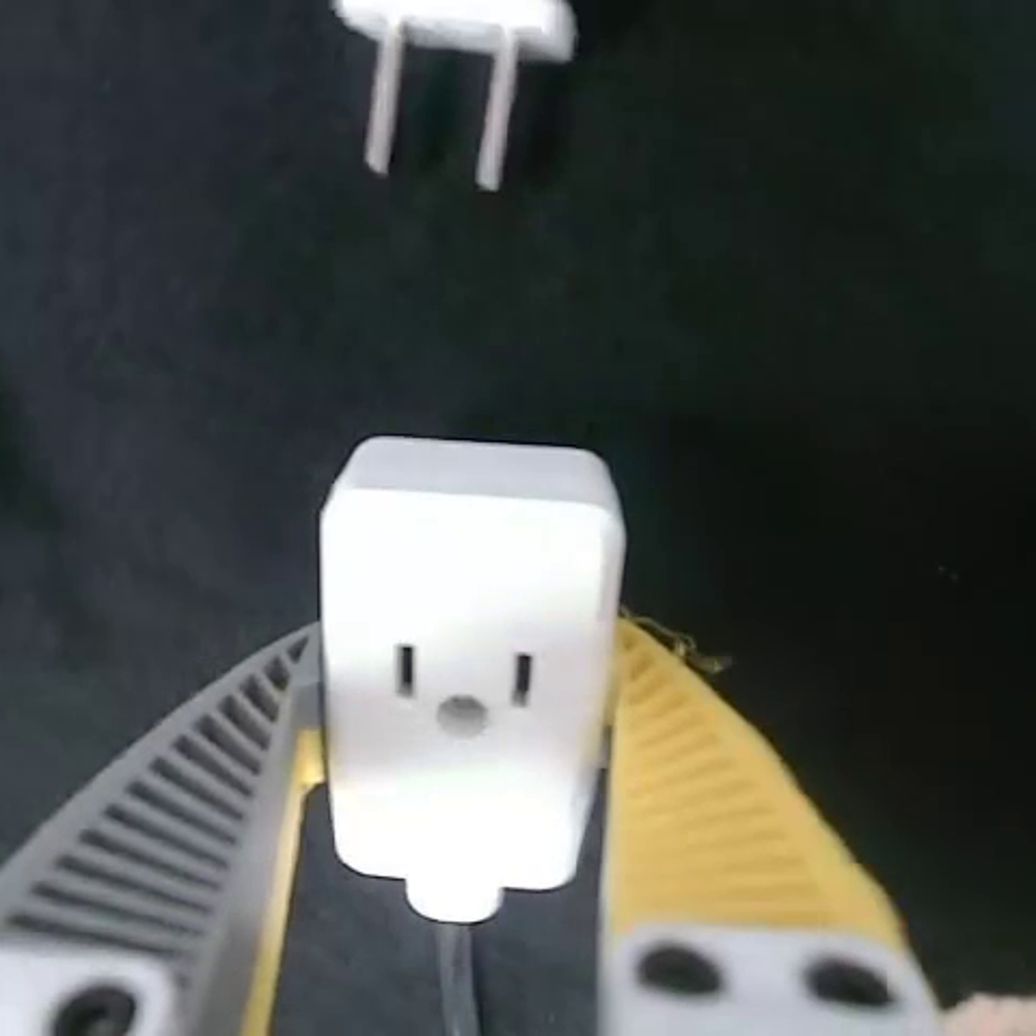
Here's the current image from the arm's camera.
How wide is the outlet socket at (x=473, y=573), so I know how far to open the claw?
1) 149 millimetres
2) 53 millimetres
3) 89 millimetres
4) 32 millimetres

4) 32 millimetres

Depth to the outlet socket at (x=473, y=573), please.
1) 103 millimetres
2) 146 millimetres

1) 103 millimetres

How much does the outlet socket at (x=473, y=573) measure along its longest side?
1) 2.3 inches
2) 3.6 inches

1) 2.3 inches

